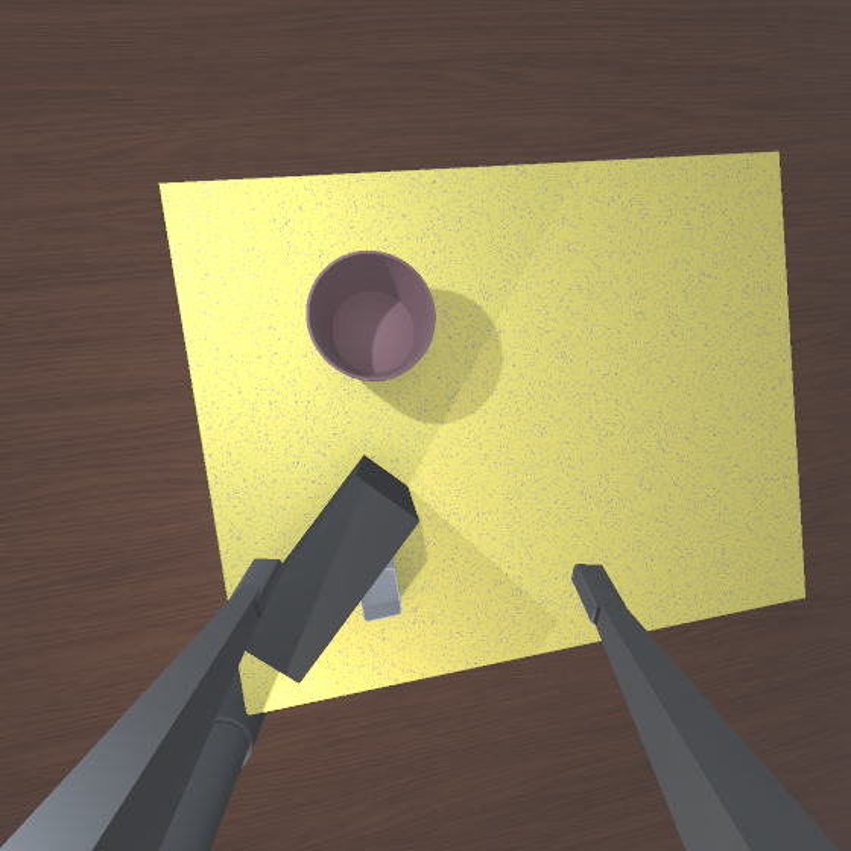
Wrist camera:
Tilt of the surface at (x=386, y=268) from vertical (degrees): 6
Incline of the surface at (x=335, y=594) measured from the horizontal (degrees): 0
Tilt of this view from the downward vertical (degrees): 7
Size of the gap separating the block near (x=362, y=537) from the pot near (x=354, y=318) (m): 0.100
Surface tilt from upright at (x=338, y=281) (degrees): 8
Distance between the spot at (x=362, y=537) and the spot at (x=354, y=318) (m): 0.303
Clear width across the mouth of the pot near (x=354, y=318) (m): 0.143
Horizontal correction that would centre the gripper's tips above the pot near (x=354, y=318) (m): 0.163
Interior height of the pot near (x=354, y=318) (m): 0.093
